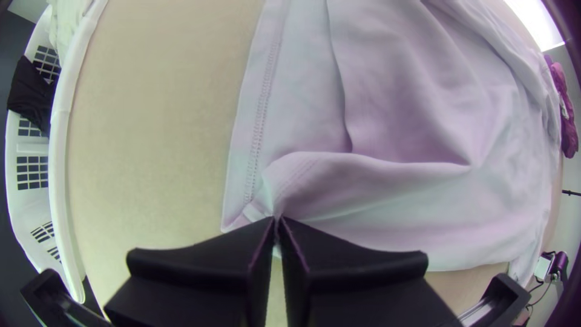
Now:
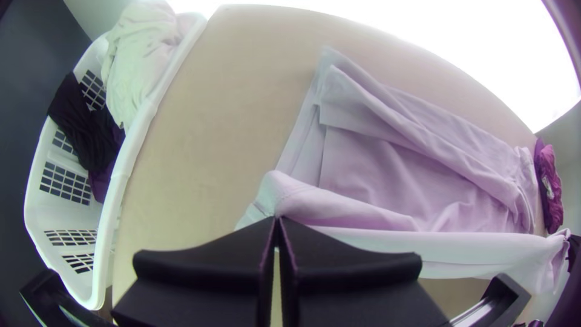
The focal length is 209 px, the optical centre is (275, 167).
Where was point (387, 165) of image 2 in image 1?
[419, 15]
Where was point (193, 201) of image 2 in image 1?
[141, 103]
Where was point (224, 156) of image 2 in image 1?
[180, 27]
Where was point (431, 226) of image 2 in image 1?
[487, 104]
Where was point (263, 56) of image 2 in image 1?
out of view
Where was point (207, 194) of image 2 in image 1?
[159, 84]
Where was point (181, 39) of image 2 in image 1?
out of view
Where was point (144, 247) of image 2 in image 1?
[96, 199]
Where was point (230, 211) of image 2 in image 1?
[196, 96]
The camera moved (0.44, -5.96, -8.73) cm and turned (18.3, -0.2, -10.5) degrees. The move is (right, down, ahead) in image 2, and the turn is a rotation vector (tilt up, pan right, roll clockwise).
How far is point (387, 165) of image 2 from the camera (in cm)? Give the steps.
In image 1: (419, 15)
Lens distortion: too large to triangulate
Depth ≈ 22.4 cm
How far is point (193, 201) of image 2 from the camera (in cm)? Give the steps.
In image 1: (141, 103)
Lens distortion: too large to triangulate
Depth ≈ 21.8 cm
